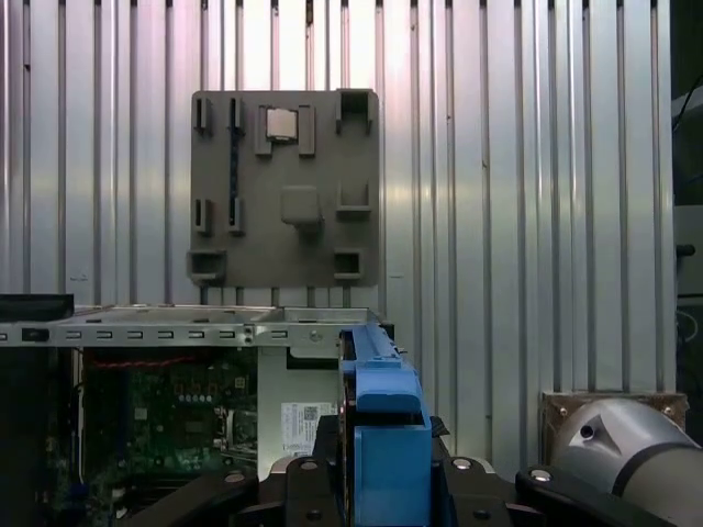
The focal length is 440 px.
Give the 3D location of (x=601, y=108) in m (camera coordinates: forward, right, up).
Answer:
(0.501, 0.293, 0.187)

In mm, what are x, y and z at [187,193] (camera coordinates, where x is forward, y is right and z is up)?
(490, -182, 84)

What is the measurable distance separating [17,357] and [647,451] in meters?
0.61

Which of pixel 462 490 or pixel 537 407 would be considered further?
pixel 537 407

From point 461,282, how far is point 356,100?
232 millimetres

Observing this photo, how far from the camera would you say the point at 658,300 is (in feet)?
1.63

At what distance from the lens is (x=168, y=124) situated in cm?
49.2

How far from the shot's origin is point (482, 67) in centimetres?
50.3

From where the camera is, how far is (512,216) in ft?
1.63

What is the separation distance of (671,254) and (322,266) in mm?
404

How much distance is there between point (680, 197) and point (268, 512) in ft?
5.38

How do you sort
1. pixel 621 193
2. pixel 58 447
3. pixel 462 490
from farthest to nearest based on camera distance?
pixel 621 193 → pixel 58 447 → pixel 462 490

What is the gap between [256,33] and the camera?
496 mm

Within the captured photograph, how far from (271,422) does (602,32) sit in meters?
0.56

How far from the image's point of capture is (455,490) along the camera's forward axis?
10.1 cm

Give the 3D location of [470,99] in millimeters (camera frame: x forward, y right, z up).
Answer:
(499, 140, 195)

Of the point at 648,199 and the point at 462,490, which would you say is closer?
the point at 462,490

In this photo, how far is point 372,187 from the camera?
0.49 metres

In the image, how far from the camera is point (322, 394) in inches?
12.96

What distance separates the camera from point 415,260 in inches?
19.50

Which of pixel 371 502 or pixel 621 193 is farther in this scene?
pixel 621 193

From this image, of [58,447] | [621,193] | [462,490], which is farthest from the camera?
[621,193]

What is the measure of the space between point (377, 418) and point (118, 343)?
10.17 inches
